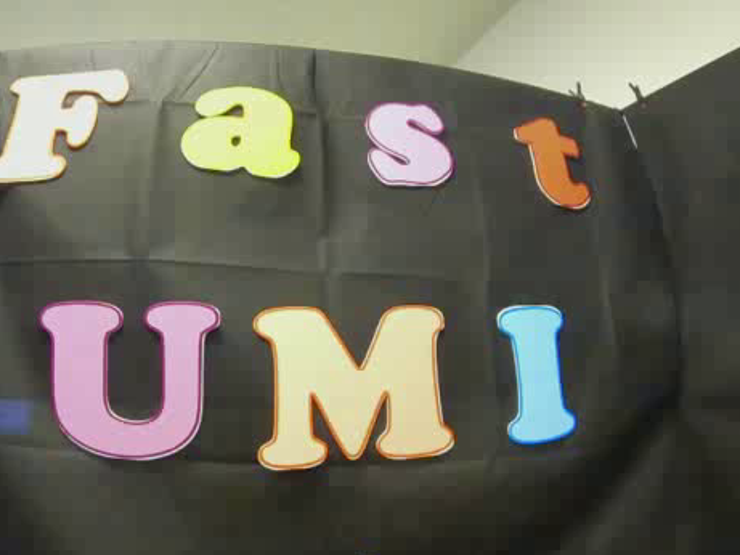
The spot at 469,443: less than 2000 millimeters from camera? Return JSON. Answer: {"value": true}
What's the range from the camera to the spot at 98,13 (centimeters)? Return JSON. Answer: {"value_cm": 198.6}
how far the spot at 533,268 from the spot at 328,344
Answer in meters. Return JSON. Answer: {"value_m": 0.462}
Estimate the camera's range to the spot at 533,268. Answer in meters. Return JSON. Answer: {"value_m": 0.997}
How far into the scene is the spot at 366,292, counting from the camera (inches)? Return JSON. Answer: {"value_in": 34.8}
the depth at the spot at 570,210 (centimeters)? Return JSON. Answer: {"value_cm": 108.8}
